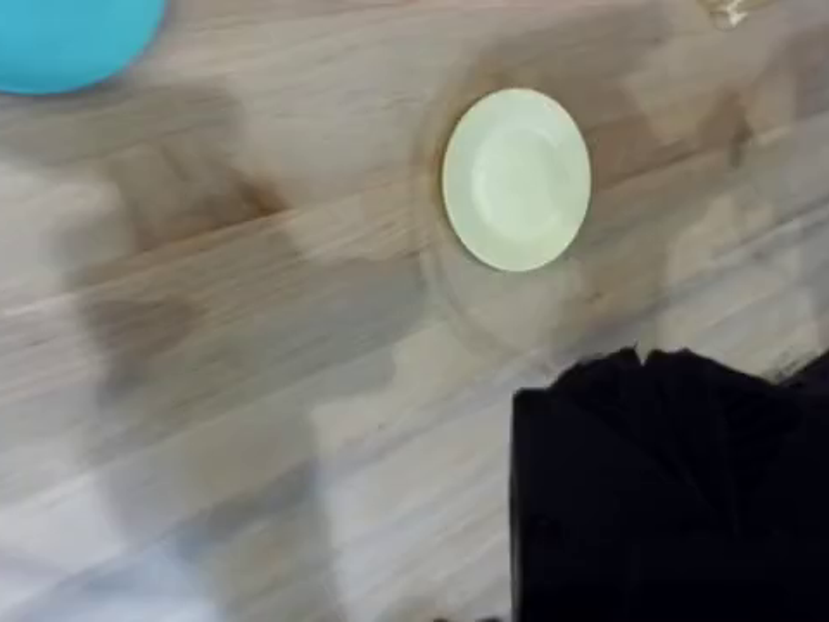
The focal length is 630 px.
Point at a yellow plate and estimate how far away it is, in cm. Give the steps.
Location: (518, 178)
Endpoints: (516, 88), (516, 272)
Size in pixels = 272 - 88 = 184 px
True size ≈ 11.6 cm
Distance from the camera = focal length × true size / size in pixels = 630 × 11.6 / 184 = 39.7 cm
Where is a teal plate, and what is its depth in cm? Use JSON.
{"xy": [45, 37], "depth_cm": 26.6}
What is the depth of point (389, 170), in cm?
36.3
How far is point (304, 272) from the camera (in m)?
0.345
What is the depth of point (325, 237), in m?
0.348
